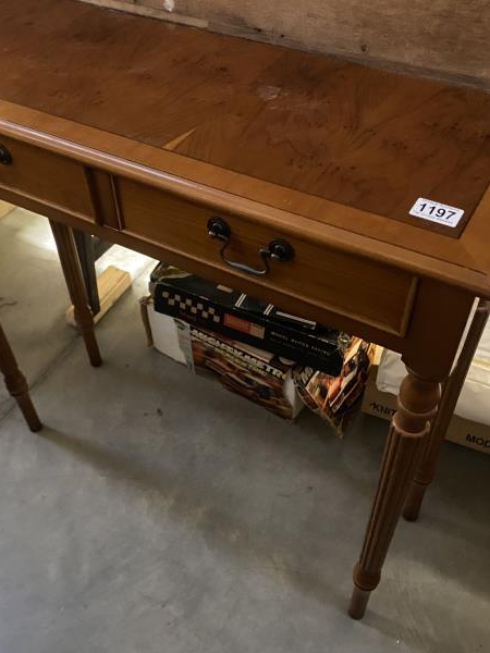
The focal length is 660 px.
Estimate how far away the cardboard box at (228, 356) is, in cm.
152.0
